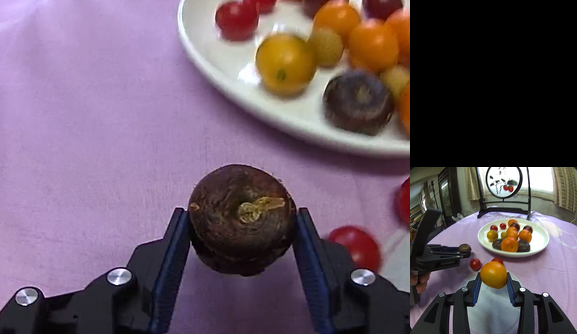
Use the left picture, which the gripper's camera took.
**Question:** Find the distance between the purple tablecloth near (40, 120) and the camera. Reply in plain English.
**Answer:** In this image, the depth of the purple tablecloth near (40, 120) is roughly 0.194m.

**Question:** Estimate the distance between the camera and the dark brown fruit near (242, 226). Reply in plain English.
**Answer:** The dark brown fruit near (242, 226) is at a depth of 0.110m.

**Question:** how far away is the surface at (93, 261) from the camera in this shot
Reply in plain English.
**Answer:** The camera is separated from the surface at (93, 261) by 0.147m.

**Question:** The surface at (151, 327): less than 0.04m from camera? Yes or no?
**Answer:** no

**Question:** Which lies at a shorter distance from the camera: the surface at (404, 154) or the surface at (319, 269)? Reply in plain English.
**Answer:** Of the surface at (404, 154) and the surface at (319, 269), the lower depth value goes to the surface at (319, 269).

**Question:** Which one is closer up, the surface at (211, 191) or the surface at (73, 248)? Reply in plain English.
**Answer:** Between the surface at (211, 191) and the surface at (73, 248), the one more in the foreground is the surface at (211, 191).

